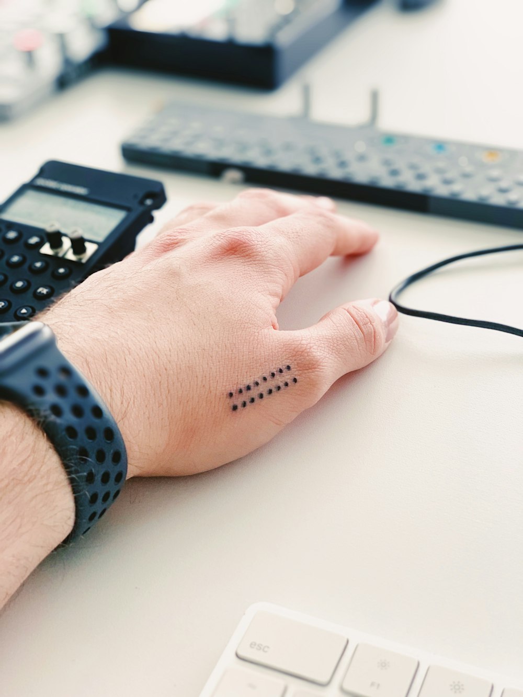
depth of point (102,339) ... 31.2 cm
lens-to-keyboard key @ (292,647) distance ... 26.2 cm
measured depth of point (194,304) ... 32.5 cm
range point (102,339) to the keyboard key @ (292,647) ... 10.3 cm
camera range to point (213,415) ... 30.8 cm
